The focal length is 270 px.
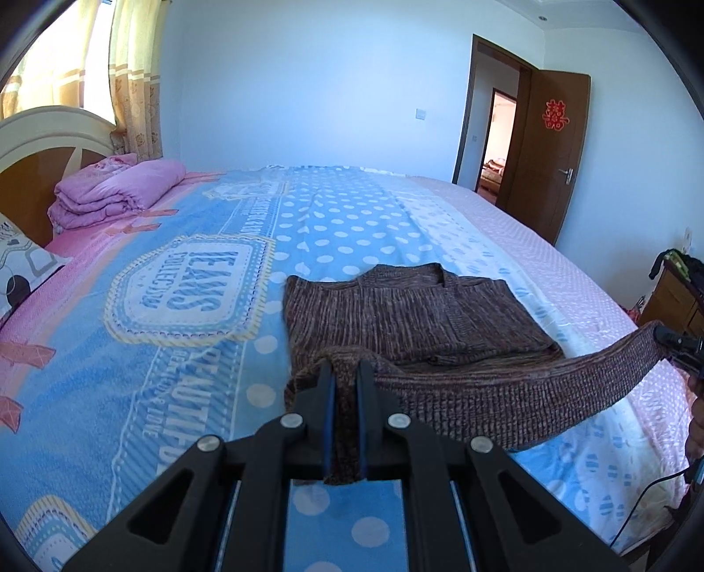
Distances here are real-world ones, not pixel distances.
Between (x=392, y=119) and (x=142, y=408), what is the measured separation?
238.5 centimetres

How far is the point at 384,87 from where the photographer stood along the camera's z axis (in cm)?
166.9

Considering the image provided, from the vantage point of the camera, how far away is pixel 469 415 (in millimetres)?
110

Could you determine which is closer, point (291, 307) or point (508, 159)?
point (291, 307)

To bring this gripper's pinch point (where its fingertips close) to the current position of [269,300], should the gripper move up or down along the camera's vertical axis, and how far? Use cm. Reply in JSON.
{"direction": "up", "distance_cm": 3.3}

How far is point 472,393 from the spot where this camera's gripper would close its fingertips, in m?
0.066

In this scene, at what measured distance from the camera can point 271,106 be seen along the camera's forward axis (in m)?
1.666

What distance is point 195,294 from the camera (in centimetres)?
37.9

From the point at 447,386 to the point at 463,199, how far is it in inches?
43.85

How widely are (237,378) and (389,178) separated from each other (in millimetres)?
1158

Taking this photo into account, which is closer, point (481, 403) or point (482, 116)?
point (481, 403)

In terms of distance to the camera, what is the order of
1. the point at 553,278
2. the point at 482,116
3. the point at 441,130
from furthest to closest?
the point at 482,116 > the point at 441,130 > the point at 553,278

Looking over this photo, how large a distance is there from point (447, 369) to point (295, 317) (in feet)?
0.671

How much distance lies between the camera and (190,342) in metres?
0.298

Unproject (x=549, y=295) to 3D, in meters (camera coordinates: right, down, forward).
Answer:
(0.465, -0.010, 0.475)

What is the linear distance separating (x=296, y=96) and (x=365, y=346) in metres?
2.150

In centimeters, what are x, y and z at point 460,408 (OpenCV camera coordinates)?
(5.5, 5.2, 11.2)

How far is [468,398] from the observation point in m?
0.114

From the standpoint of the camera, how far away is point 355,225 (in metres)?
0.641

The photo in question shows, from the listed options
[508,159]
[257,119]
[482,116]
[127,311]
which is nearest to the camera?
[127,311]

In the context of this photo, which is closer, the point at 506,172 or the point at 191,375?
the point at 191,375

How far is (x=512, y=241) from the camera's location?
0.709m

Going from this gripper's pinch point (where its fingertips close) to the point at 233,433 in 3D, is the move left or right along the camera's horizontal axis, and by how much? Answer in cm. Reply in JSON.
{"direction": "left", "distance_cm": 10.3}

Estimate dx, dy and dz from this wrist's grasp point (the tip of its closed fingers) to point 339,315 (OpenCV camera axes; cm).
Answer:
(-0.5, -1.3, 23.3)

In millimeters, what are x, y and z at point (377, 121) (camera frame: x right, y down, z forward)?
(279, -1465, 1849)

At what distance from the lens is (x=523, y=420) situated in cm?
10.6

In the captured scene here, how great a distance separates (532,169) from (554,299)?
7.970ft
